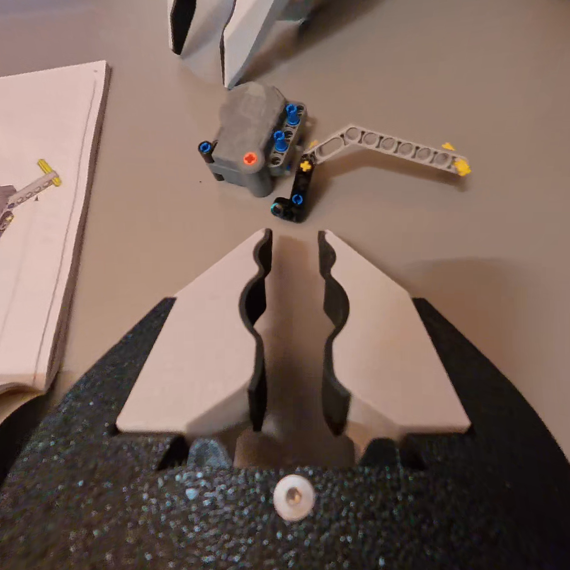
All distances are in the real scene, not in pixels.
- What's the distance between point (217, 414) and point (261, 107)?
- approx 144 mm
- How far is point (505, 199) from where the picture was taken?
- 153 mm, roughly.
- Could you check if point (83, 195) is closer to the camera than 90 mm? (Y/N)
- N
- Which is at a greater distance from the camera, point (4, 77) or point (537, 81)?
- Point (4, 77) is the farther one.
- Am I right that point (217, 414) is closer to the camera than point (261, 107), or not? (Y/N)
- Y
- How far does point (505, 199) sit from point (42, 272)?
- 234 mm or so.
